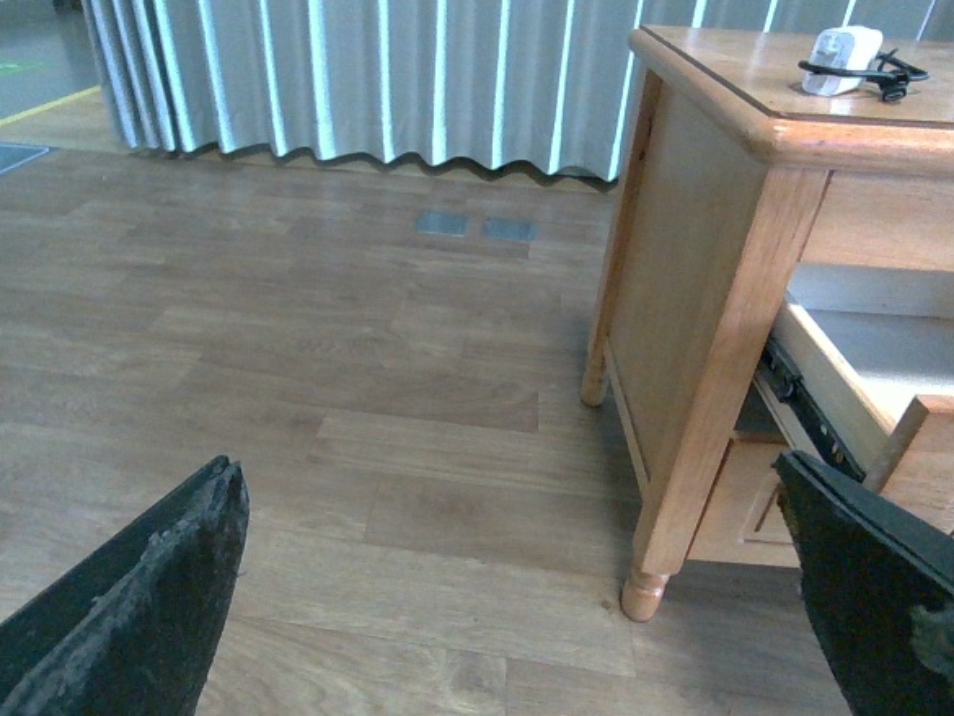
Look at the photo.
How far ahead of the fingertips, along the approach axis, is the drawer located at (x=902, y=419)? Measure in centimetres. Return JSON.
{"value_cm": 18.1}

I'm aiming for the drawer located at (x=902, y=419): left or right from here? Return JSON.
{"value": "right"}

